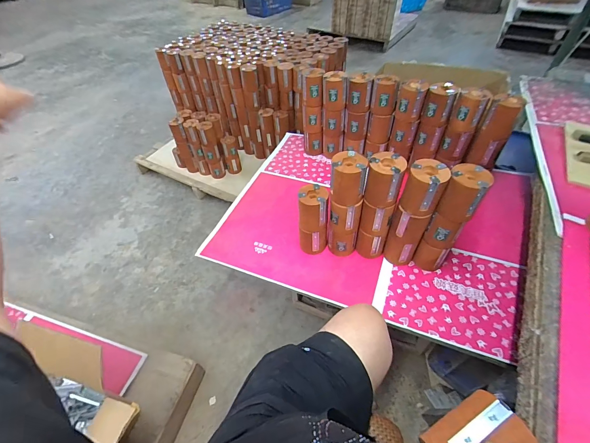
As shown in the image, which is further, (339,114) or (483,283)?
(339,114)

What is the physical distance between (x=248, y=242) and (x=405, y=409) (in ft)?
2.503

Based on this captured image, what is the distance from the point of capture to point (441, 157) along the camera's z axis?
93.2 centimetres

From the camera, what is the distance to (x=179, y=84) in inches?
64.38

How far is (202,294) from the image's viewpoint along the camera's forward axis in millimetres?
1270

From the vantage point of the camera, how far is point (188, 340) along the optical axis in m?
1.137

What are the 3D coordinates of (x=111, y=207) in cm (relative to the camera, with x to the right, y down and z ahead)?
(-102.2, -8.0, 162.3)

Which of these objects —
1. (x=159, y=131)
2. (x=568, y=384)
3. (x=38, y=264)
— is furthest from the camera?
(x=159, y=131)

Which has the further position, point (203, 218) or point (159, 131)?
point (159, 131)

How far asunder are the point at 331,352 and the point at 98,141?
2269 mm

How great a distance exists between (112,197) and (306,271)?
4.660 feet

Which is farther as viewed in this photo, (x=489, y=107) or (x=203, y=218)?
(x=203, y=218)

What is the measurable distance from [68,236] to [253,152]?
106.5 cm

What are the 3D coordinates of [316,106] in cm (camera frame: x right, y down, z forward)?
(7.3, -39.6, 100.4)

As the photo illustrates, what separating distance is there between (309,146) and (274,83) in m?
0.482

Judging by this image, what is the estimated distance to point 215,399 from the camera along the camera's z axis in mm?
1002

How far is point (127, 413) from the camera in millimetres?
674

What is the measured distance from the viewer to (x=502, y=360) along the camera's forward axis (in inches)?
24.84

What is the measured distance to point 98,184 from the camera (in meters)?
1.755

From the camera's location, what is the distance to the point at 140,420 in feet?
2.943

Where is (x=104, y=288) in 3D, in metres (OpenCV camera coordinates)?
(-0.847, 0.299, 1.296)

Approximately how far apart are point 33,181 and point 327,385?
2164mm

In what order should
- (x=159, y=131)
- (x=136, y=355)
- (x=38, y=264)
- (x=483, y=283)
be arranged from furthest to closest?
(x=159, y=131), (x=38, y=264), (x=136, y=355), (x=483, y=283)
